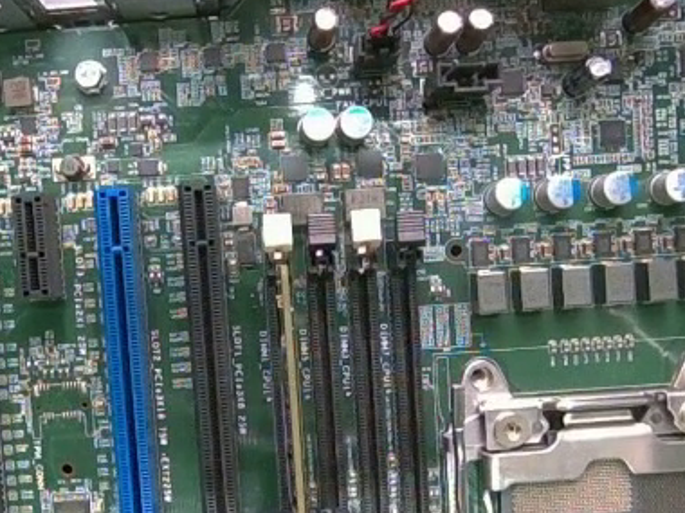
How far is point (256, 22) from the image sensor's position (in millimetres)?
181

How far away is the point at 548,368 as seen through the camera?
0.608 feet

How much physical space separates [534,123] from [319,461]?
101 mm

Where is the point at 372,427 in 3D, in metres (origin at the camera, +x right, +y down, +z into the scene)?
(0.007, 0.043, 0.179)

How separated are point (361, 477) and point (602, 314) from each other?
7.4 centimetres

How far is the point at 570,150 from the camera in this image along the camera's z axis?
7.39 inches

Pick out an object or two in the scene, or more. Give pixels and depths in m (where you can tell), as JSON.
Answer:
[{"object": "ram", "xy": [296, 407]}, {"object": "motherboard", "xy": [47, 103], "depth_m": 0.175}]

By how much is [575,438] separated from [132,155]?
131mm

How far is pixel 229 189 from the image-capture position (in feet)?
0.59

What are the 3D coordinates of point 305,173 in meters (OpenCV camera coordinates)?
(-0.010, -0.021, 0.180)

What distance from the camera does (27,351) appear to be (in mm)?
173

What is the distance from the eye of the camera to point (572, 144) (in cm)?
18.8

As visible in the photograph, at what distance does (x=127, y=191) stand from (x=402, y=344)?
0.08m

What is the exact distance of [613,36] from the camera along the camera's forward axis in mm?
190

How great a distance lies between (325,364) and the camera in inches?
7.00
